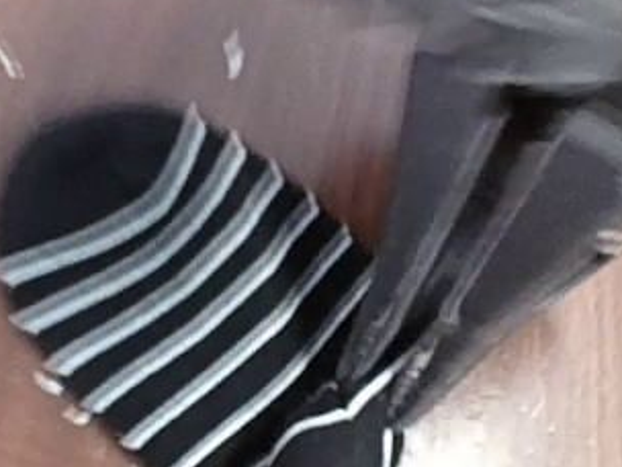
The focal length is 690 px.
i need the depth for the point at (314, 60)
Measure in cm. About 21.7 cm.
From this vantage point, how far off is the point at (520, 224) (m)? About 0.121 m.
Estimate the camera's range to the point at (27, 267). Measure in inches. About 6.4 in.
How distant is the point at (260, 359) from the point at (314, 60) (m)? About 0.102 m.
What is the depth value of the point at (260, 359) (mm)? About 163 mm.
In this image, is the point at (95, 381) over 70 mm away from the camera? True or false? True.
